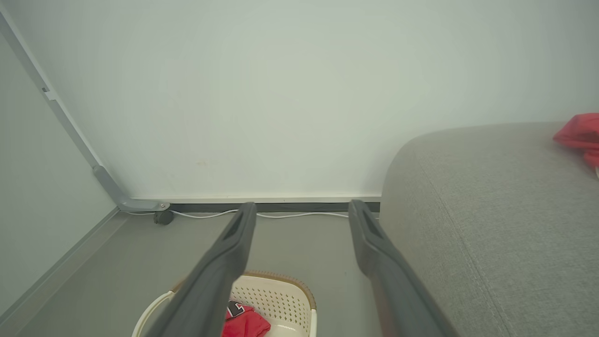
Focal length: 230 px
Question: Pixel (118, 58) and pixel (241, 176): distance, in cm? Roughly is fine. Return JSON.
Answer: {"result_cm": 45}

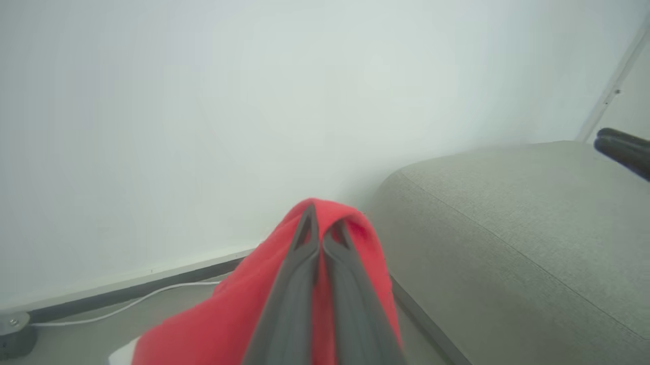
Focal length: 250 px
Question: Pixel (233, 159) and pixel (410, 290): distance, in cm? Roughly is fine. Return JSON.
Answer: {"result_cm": 47}

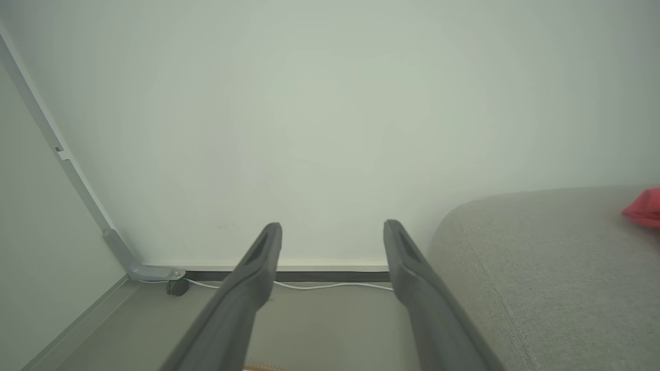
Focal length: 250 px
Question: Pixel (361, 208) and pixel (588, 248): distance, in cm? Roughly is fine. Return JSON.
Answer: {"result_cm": 43}

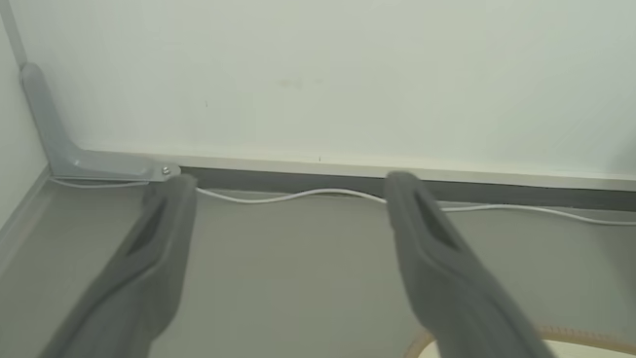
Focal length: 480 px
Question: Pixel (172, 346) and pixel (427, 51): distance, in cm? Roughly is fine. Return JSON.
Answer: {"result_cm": 51}

